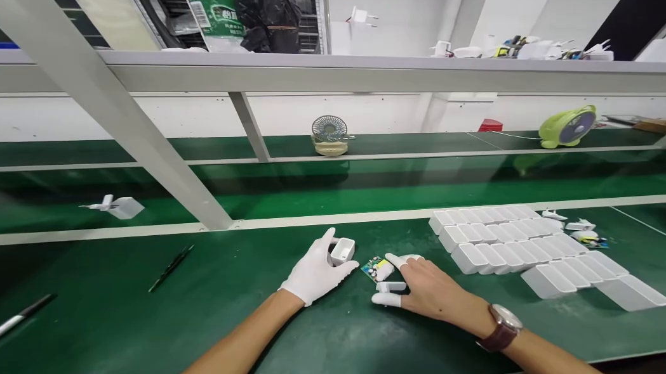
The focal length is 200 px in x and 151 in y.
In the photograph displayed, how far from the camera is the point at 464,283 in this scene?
0.376m

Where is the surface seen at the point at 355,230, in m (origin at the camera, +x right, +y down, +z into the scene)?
(0.061, 0.148, 0.516)

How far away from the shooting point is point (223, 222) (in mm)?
546

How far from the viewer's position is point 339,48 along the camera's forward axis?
1911 millimetres

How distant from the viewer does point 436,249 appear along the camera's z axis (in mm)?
441

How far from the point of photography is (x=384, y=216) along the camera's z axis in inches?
18.10

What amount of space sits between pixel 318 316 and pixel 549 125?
1.484 m

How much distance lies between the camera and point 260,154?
872 mm

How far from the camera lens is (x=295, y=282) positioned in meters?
0.353

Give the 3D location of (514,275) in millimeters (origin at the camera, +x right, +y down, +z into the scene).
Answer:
(378, 244, 377)

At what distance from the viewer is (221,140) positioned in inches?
61.22

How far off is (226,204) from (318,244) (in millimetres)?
404

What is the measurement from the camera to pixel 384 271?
388 mm

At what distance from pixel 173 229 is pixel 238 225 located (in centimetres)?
16.9

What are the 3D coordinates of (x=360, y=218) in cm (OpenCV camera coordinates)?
(6.4, 9.6, 45.9)
